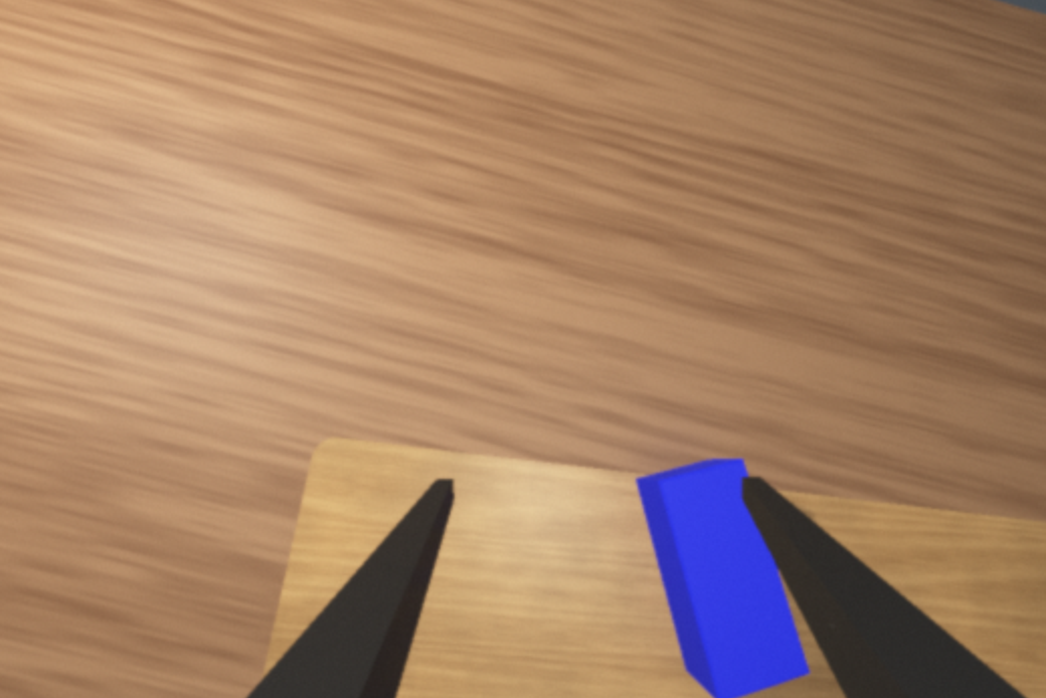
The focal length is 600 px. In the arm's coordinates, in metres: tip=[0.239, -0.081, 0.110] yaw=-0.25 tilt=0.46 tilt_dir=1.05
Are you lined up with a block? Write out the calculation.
Block: pixel (721, 580)
Spot straight below the gripper: (532, 475)
Error right in the image ~ 0.087 m
Error up in the image ~ -0.049 m
Image right, in the arm's axes = (cos(yaw), sin(yaw)) = (cos(-0.25), sin(-0.25)) = (0.969, -0.247)
Image up, in the arm's axes = (-sin(yaw), cos(yaw)) = (0.247, 0.969)
Move = error right * image right + error up * image up = 0.087 * (0.969, -0.247) + (-0.049) * (0.247, 0.969) = (0.072, -0.069) m
Goal = tip + move = (0.239, -0.081) + (0.072, -0.069) = (0.311, -0.150) m
Length of the move = sqrt(0.072**2 + (-0.069)**2) = 0.100 m
Lined up (within 0.02 m)? 0.100 >= 0.02, so no
